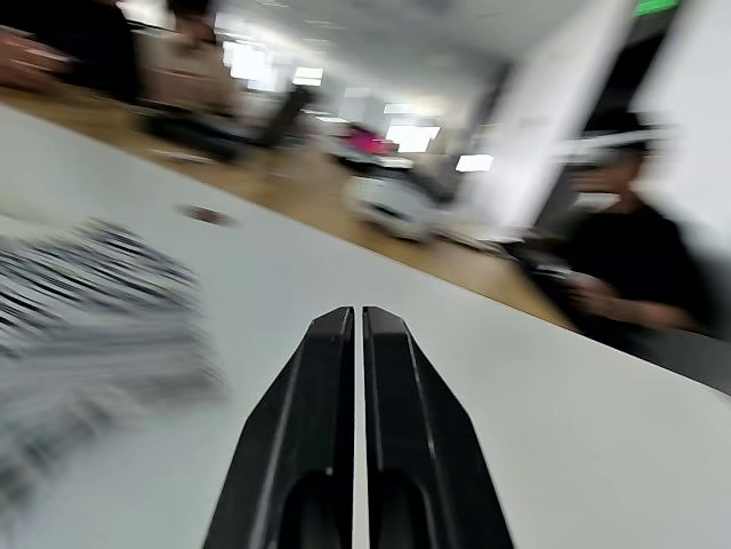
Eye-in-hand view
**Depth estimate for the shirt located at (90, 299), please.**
23.4 cm

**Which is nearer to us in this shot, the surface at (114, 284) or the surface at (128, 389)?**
The surface at (128, 389)

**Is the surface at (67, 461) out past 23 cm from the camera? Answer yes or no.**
No

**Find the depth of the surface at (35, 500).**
13.5 cm

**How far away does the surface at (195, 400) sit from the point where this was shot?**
20.2 cm

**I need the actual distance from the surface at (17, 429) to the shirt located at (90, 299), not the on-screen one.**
10.3 cm

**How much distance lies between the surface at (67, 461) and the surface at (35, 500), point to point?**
1.9 cm

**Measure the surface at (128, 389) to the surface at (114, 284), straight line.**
10.0 cm

